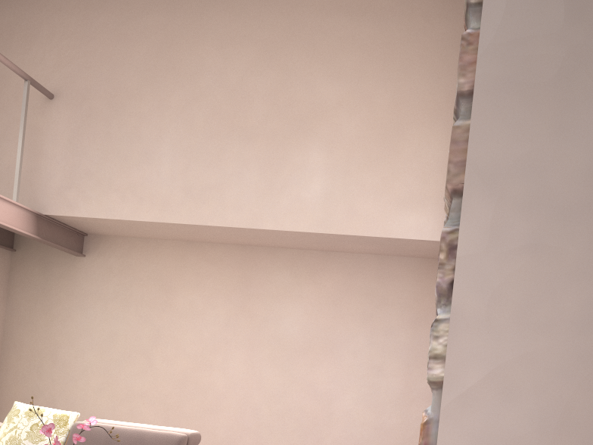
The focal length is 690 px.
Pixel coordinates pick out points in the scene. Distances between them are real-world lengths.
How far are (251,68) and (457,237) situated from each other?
5.32 meters

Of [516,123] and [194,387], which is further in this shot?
[194,387]

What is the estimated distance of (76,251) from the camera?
6320mm

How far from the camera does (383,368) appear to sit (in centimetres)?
560

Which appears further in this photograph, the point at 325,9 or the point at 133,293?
the point at 133,293

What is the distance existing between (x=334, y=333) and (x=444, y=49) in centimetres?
231

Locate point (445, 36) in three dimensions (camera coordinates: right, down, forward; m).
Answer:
(1.10, -1.32, 5.45)

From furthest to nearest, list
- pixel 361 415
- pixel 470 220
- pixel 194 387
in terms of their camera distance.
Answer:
1. pixel 194 387
2. pixel 361 415
3. pixel 470 220

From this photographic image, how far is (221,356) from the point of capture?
5921 mm

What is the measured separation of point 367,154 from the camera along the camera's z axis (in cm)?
536

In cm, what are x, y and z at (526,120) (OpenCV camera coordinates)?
(17, -7, 54)

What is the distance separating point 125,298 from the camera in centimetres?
623

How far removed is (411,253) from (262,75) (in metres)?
1.78

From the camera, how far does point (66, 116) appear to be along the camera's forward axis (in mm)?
5959

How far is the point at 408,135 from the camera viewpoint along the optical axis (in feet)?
17.5

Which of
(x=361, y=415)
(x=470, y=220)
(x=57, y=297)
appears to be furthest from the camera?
(x=57, y=297)

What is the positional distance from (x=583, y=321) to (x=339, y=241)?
5.03 meters

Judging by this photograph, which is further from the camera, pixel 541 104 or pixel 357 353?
pixel 357 353

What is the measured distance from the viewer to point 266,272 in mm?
6018

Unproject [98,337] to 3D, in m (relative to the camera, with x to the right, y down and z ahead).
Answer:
(-1.78, 1.02, 6.20)

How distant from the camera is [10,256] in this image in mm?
6549

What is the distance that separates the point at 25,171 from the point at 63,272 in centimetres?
98

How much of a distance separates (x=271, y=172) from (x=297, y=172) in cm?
21
